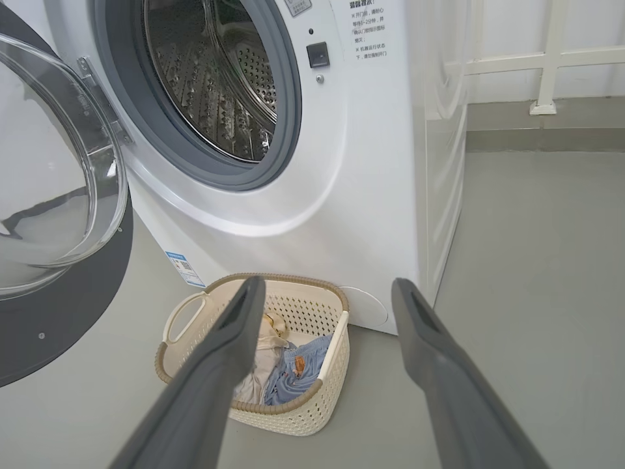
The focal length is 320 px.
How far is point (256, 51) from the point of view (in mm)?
612

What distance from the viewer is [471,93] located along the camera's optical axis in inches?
40.38

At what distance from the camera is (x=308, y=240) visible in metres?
0.48

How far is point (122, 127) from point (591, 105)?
119.3 cm

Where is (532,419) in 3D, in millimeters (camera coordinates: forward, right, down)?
(407, 288, 242)

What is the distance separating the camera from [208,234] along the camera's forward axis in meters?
0.59

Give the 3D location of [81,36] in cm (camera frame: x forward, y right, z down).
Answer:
(44.2, -32.6, -27.9)

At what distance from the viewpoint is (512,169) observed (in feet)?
2.87

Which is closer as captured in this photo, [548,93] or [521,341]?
[521,341]

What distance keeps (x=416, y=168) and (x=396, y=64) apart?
0.10m

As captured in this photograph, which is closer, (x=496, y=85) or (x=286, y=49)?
(x=286, y=49)

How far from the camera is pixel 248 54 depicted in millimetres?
622

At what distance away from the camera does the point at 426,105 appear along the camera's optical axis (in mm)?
334

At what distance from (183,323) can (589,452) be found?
0.58 meters

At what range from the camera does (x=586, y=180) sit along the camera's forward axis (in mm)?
761

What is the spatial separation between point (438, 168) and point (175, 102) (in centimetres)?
43.8

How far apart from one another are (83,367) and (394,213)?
73.8 centimetres

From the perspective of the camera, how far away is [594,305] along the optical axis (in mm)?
507

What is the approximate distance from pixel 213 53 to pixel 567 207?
817 millimetres

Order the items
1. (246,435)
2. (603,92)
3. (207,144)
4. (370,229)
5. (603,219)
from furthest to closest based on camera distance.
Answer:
(603,92) > (603,219) > (207,144) > (246,435) > (370,229)

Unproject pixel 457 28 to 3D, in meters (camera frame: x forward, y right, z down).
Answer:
(0.414, 0.191, -0.271)

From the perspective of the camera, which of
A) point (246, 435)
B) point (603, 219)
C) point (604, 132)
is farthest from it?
point (604, 132)
